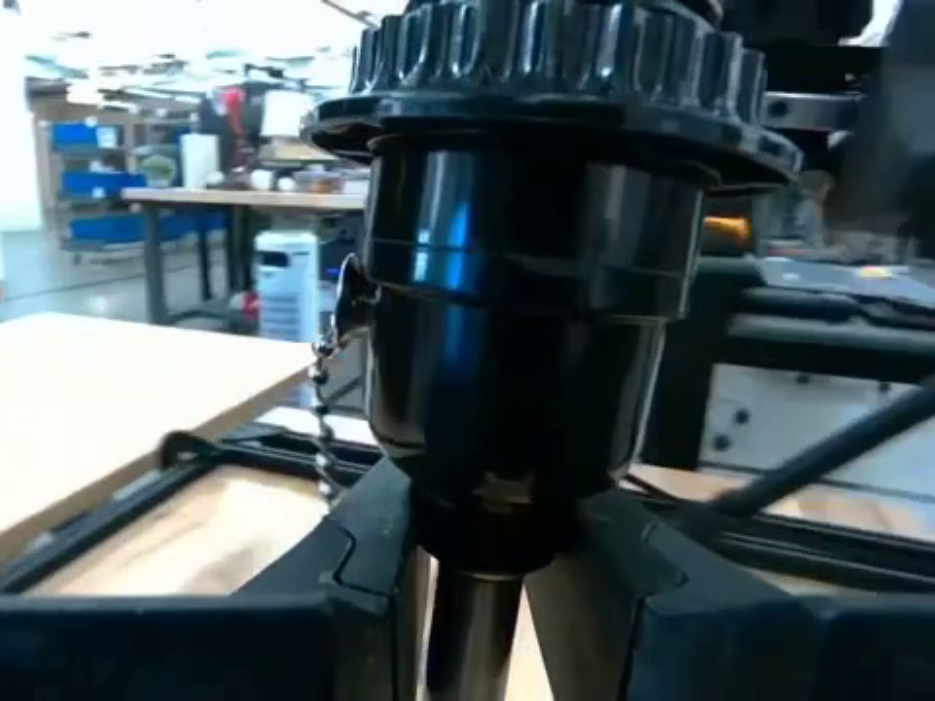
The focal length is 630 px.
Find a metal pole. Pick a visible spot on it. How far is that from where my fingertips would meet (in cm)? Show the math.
Where the fingertips would meet: at (473, 466), depth ≈ 11.0 cm
Metal pole: at (476, 602), depth ≈ 8.4 cm
Ahead = object depth - fingertip depth = 8.4 - 11.0 = -2.6 cm
Right of the fingertips ≈ -0.2 cm
Down from the fingertips ≈ 1.4 cm
Straight-line distance = √(ahead² + right² + down²) = √((-2.6)² + (-0.2)² + 1.4²) = 3.0 cm
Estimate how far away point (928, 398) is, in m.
0.47
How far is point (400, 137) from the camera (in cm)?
7.5
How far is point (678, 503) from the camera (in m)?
0.59
